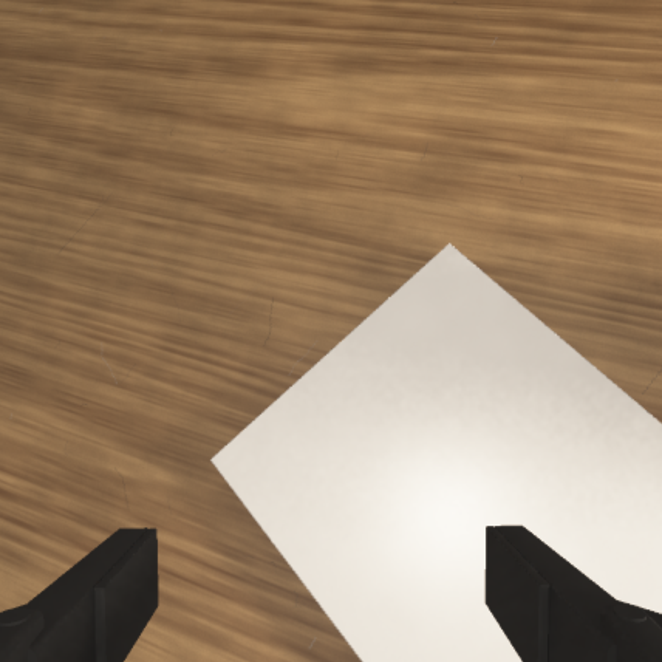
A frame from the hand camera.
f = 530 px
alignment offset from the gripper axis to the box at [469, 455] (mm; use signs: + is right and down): (69, -4)
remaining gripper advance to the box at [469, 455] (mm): 114
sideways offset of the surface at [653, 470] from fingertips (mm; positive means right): 144
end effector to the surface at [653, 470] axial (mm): 95
